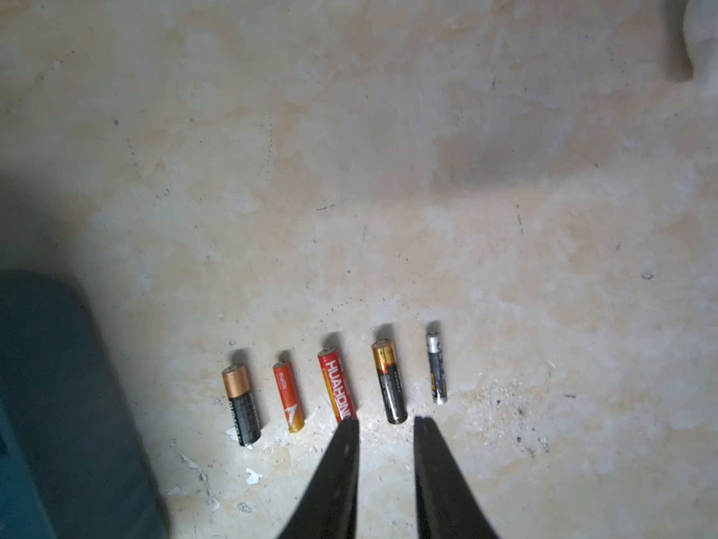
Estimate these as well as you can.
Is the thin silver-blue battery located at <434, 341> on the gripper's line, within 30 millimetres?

no

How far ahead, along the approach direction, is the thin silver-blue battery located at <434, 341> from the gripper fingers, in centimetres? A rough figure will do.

9 centimetres

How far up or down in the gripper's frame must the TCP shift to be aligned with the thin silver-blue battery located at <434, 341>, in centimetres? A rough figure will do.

down: 4 centimetres

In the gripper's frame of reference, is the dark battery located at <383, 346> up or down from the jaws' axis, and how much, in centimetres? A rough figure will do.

down: 4 centimetres

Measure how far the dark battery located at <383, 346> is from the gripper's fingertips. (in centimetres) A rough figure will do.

9 centimetres

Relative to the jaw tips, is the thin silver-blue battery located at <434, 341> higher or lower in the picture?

higher

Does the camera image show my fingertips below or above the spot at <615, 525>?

above

